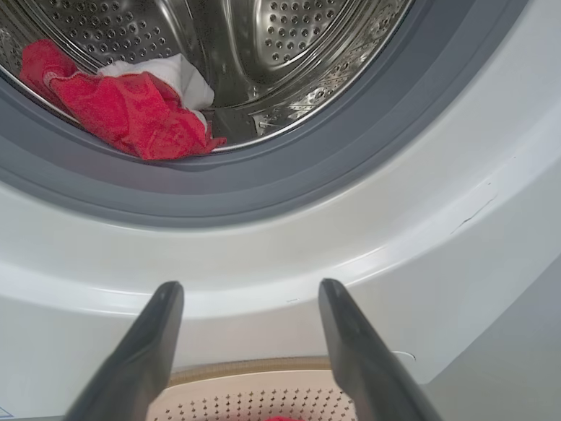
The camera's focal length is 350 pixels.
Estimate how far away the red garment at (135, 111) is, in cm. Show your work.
Physical span ≈ 15.2 cm
Opposite edges: (25, 48), (206, 152)
Span in the image = √((206 − 25)² + (152 − 48)²) = 209 px
Depth = focal length × physical span ÷ span in the image = 350 × 15.2 ÷ 209 = 25.5 cm
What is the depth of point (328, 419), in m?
0.429
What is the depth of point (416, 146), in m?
0.223
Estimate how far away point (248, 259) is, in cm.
27.9
